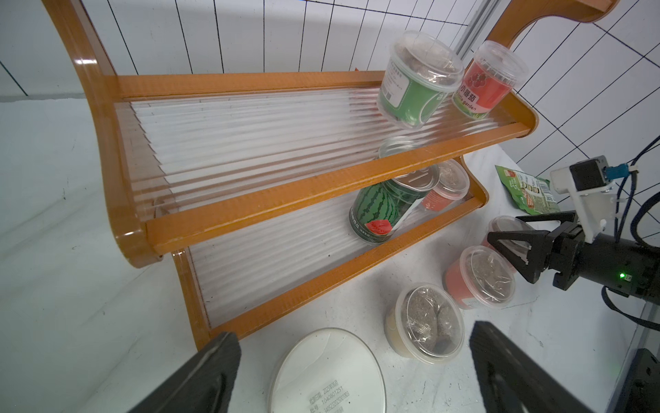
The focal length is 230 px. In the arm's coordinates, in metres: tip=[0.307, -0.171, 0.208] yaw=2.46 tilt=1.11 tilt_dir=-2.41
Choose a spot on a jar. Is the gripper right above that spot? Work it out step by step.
Jar: at (327, 372)
Where the gripper would land: (301, 357)
Error right in the image ≈ 0.018 m
Error up in the image ≈ -0.008 m
Image right, in the arm's axes = (cos(yaw), sin(yaw)) = (cos(2.46), sin(2.46)) = (-0.777, 0.630)
Image up, in the arm's axes = (-sin(yaw), cos(yaw)) = (-0.630, -0.777)
Move = error right × image right + error up × image up = 0.018 × (-0.777, 0.630) + (-0.008) × (-0.630, -0.777) = (-0.009, 0.018) m
Target = tip + move = (0.307, -0.171) + (-0.009, 0.018) = (0.298, -0.153) m
Distance to move = √((-0.009)² + 0.018²) = 0.02012 m
Lined up (within 0.02 m)? 0.02012 ≥ 0.02, so no
